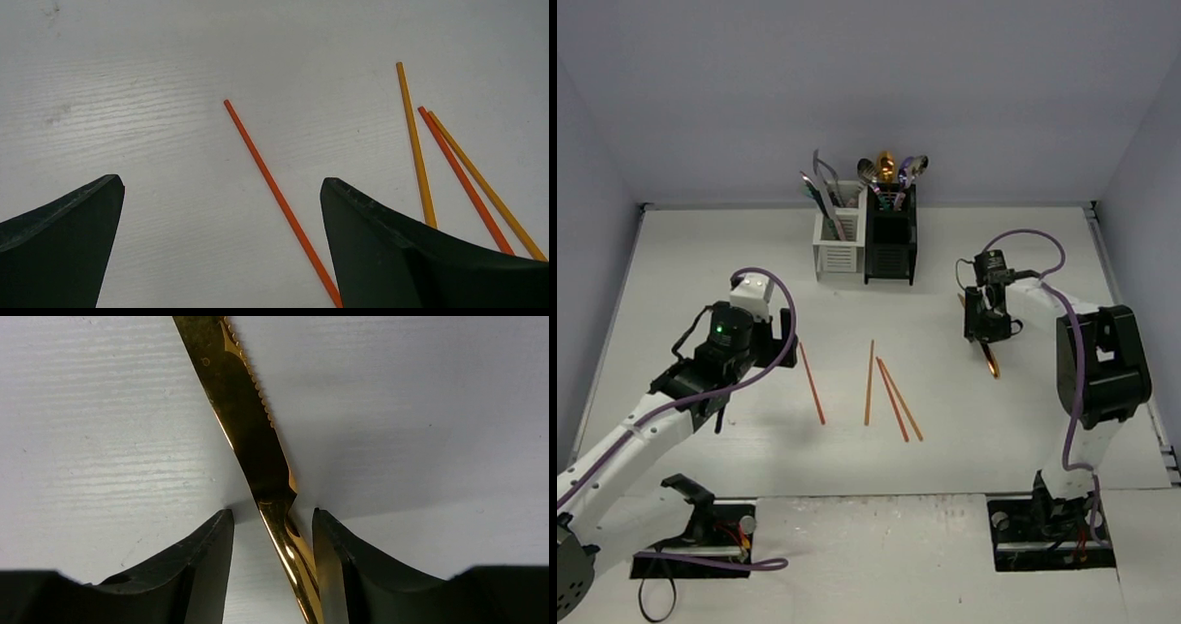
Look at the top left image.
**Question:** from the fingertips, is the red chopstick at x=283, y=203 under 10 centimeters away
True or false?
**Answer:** False.

